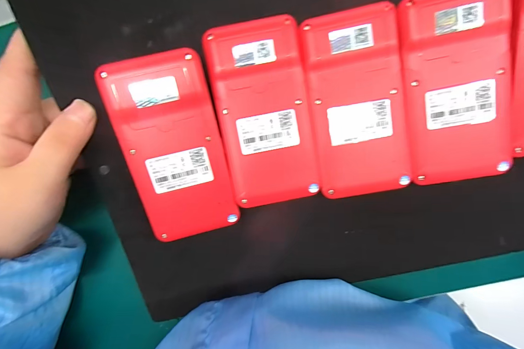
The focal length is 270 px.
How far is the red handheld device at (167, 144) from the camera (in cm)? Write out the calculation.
Edge pixels: (145, 55), (192, 235)
Physical span: about 12.0 cm
Span in pixels = sqrt((192 - 145)^2 + (235 - 55)^2) = 186 px
Distance = focal length * physical span / span in pixels = 270 * 12.0 / 186 = 17.4 cm
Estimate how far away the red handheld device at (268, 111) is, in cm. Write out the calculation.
Edge pixels: (246, 22), (281, 202)
Physical span: about 12.3 cm
Span in pixels = sqrt((281 - 246)^2 + (202 - 22)^2) = 183 px
Distance = focal length * physical span / span in pixels = 270 * 12.3 / 183 = 18.1 cm
